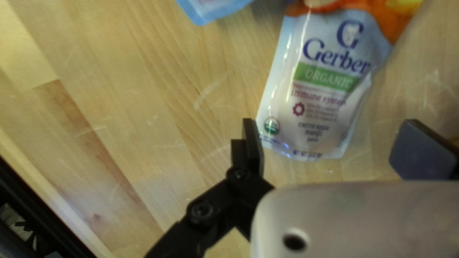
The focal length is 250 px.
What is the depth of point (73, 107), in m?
0.17
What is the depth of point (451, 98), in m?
0.20
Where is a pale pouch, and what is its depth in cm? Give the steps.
Location: (316, 95)
Edges: (279, 40), (370, 87)
Size in pixels = √((370 − 279)² + (87 − 40)²) = 102 px
True size ≈ 6.8 cm
Depth = focal length × true size / size in pixels = 250 × 6.8 / 102 = 16.7 cm
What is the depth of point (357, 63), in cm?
15.2
